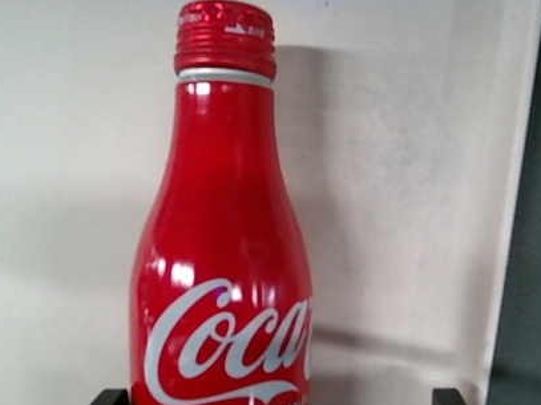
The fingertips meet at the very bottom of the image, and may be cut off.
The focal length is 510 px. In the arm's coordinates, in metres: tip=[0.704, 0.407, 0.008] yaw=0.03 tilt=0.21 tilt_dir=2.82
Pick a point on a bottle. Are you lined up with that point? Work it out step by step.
Bottle: pixel (225, 341)
Spot straight below the gripper: (275, 398)
Gap right in the image: about -0.004 m
Gap up in the image: about 0.025 m
Image right, in the arm's axes = (cos(yaw), sin(yaw)) = (cos(0.03), sin(0.03)) = (1.000, 0.030)
Image up, in the arm's axes = (-sin(yaw), cos(yaw)) = (-0.030, 1.000)
Move = gap right * image right + gap up * image up = -0.004 * (1.000, 0.030) + 0.025 * (-0.030, 1.000) = (-0.005, 0.025) m
Target = tip + move = (0.704, 0.407) + (-0.005, 0.025) = (0.699, 0.432) m
Length of the move = sqrt((-0.005)^2 + 0.025^2) = 0.025 m
Lined up (within 0.02 m)? 0.025 >= 0.02, so no
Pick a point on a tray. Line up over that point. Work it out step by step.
Tray: pixel (435, 142)
Spot straight below the gripper: (275, 398)
Gap right in the image: about 0.048 m
Gap up in the image: about 0.078 m
Image right, in the arm's axes = (cos(yaw), sin(yaw)) = (cos(0.03), sin(0.03)) = (1.000, 0.030)
Image up, in the arm's axes = (-sin(yaw), cos(yaw)) = (-0.030, 1.000)
Move = gap right * image right + gap up * image up = 0.048 * (1.000, 0.030) + 0.078 * (-0.030, 1.000) = (0.046, 0.079) m
Target = tip + move = (0.704, 0.407) + (0.046, 0.079) = (0.750, 0.486) m
Length of the move = sqrt(0.046^2 + 0.079^2) = 0.091 m
Already lined up (within 0.02 m)? 0.091 >= 0.02, so no
